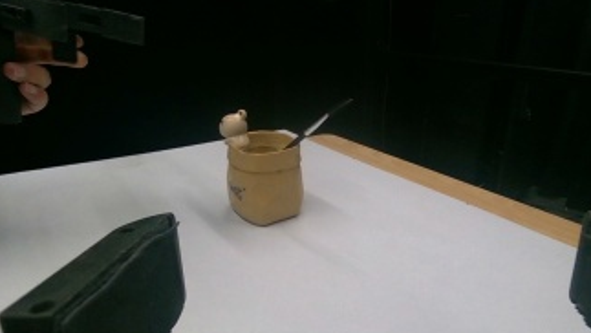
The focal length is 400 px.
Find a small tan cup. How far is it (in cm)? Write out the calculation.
Location: (264, 165)
Edges: (227, 181), (300, 174)
Size in the image = √((300 - 227)² + (181 - 174)²) = 73 px
Actual size ≈ 7.3 cm
Distance = focal length · actual size / size in the image = 400 · 7.3 / 73 = 40.0 cm
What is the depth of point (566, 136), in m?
1.825
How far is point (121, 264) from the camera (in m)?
0.067
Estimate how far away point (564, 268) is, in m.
0.346
